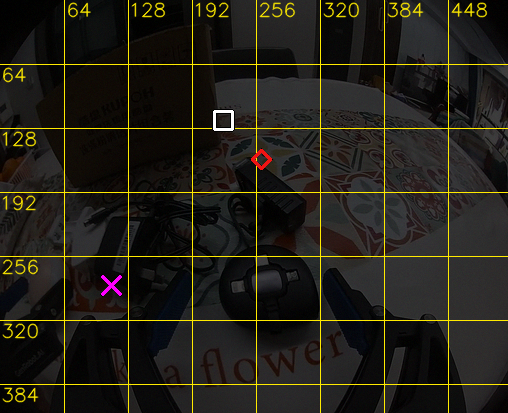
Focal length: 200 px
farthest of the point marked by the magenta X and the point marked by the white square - The point marked by the white square.
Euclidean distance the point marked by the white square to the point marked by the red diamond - 12.9 cm.
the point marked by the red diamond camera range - 20.6 cm.
